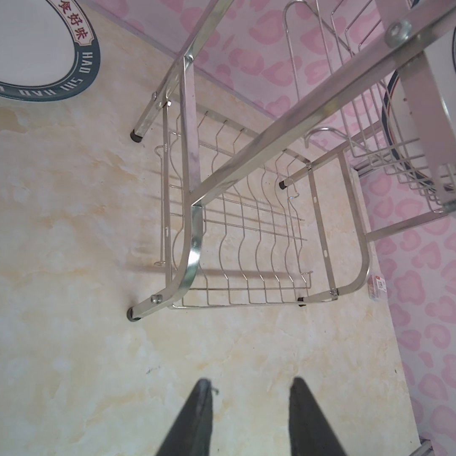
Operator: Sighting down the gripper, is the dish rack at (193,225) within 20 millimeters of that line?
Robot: No
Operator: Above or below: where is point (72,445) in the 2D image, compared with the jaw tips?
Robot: Point (72,445) appears below the jaw tips in the 2D image.
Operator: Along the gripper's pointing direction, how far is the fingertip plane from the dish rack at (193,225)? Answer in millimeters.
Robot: The dish rack at (193,225) is 153 millimeters ahead.
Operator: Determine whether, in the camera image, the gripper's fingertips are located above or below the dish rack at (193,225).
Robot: The gripper's fingertips appear below the dish rack at (193,225) in the camera image.
